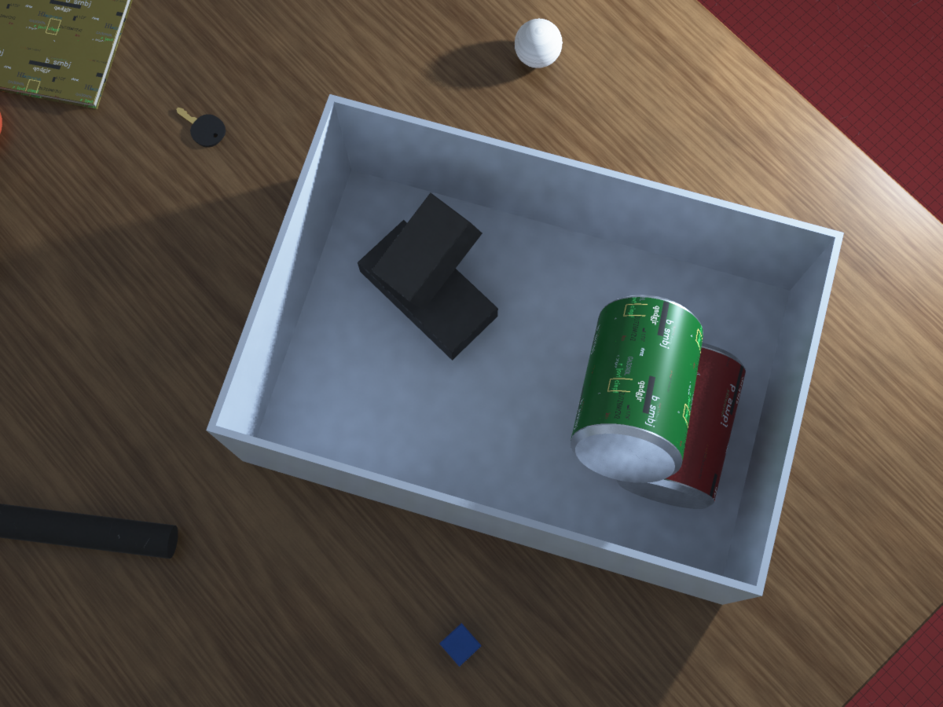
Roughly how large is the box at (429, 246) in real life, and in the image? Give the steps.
Real span ≈ 7.4 cm
Opposite edges: (396, 290), (456, 212)
Apparent span = sqrt((456 - 396)^2 + (290 - 212)^2) = 98 px
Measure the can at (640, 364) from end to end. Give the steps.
Real span ≈ 12.6 cm
Opposite edges: (621, 480), (652, 295)
Apparent span = sqrt((652 - 621)^2 + (480 - 295)^2) = 188 px
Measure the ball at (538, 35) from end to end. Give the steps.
Real span ≈ 3.9 cm
Opposite edges: (538, 19), (538, 67)
Apparent span = 67 - 19 = 48 px
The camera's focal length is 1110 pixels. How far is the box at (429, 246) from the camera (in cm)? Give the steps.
Depth = focal length * real span / apparent span = 1110 * 7.4 / 98 = 83.8 cm
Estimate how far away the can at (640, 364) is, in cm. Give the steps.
Depth = focal length * real span / apparent span = 1110 * 12.6 / 188 = 74.4 cm
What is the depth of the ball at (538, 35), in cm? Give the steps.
Depth = focal length * real span / apparent span = 1110 * 3.9 / 48 = 90.2 cm
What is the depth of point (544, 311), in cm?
88.8
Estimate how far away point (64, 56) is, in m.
0.943
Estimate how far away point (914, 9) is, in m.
2.004
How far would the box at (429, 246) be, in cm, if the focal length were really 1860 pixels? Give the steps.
Depth = focal length * real span / apparent span = 1860 * 7.4 / 98 = 140.4 cm
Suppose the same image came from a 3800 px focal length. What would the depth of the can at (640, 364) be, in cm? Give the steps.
Depth = focal length * real span / apparent span = 3800 * 12.6 / 188 = 254.7 cm
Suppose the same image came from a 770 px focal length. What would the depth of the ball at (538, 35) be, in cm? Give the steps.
Depth = focal length * real span / apparent span = 770 * 3.9 / 48 = 62.6 cm
